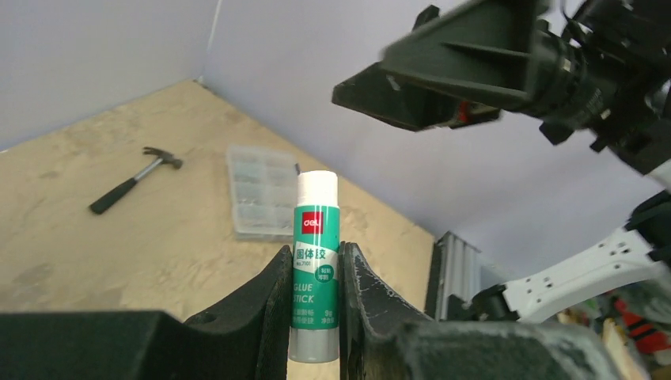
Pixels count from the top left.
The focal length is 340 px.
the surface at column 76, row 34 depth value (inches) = 19.6
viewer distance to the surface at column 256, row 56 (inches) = 30.9
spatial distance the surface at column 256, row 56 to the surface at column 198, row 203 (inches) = 15.5
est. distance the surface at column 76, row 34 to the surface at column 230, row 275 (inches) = 16.7
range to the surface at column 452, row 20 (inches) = 6.9
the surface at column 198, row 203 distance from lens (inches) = 22.8
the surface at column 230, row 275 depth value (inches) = 20.4
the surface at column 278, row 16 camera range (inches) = 28.4
